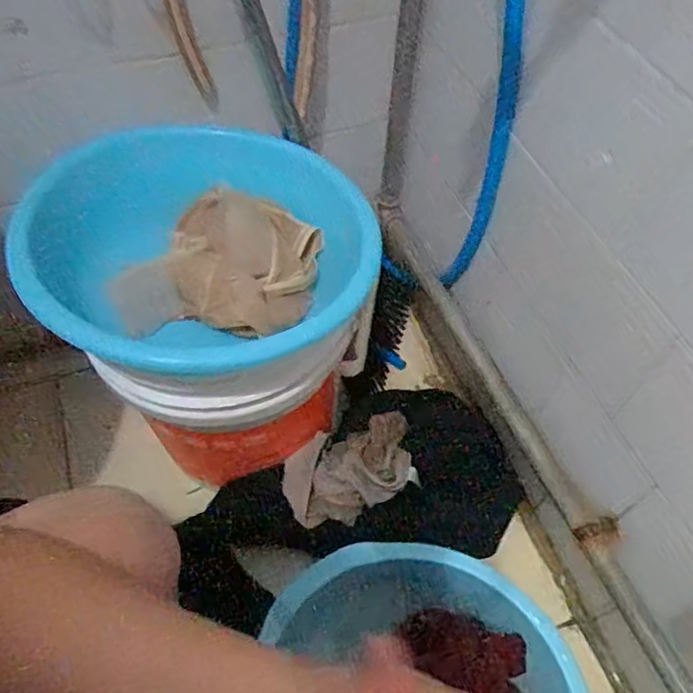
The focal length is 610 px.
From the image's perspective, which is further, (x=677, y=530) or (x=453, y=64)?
(x=453, y=64)

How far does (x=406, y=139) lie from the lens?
85.7 centimetres

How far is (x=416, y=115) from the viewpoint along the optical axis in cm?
83.1

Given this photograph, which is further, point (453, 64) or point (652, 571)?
point (453, 64)

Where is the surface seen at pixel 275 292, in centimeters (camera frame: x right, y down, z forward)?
(-7.7, -5.9, 65.9)

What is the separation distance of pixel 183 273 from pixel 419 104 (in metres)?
0.41

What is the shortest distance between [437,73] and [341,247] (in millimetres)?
256

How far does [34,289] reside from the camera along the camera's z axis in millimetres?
558

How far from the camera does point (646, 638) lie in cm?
59.9

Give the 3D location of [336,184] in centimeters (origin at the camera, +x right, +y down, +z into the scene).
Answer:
(-1.2, -19.6, 73.6)

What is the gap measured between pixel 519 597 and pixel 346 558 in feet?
0.64

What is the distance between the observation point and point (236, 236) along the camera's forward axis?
0.68m

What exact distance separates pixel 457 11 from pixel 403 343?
19.67 inches

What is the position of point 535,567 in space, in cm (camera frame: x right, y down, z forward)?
(25.0, 29.1, 80.4)

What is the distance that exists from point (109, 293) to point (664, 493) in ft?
1.88

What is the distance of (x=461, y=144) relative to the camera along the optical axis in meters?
0.85

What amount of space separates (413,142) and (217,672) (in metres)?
0.73

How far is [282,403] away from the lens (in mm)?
634

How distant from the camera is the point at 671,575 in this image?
58.5 cm

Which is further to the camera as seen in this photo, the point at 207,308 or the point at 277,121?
the point at 277,121

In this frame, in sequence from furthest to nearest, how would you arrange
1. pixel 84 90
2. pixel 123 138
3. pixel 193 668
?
pixel 84 90 > pixel 123 138 > pixel 193 668

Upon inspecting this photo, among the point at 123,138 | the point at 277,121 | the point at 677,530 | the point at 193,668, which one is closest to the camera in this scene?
the point at 193,668

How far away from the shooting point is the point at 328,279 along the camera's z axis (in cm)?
78.2
